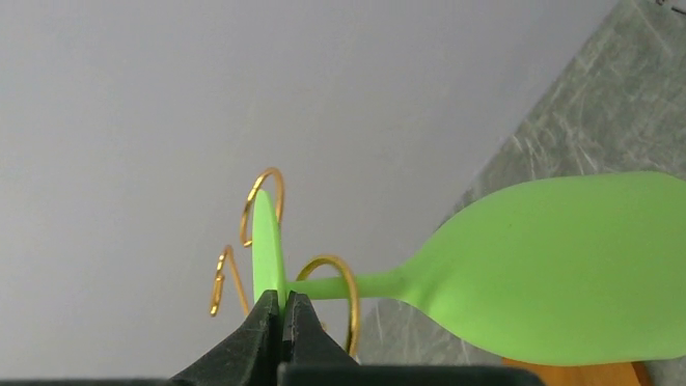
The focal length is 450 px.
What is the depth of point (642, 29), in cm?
41.0
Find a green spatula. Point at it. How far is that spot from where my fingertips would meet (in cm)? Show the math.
Where the fingertips would meet: pixel (288, 303), depth ≈ 14.9 cm
Green spatula: pixel (577, 272), depth ≈ 15.2 cm
Forward = object depth − fingertip depth = 15.2 − 14.9 = 0.3 cm
Right of the fingertips ≈ 9.8 cm
Down from the fingertips ≈ -1.0 cm
Total distance = √(forward² + right² + down²) = √(0.3² + 9.8² + (-1.0)²) = 9.9 cm
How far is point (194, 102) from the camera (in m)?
0.423
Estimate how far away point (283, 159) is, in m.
0.488
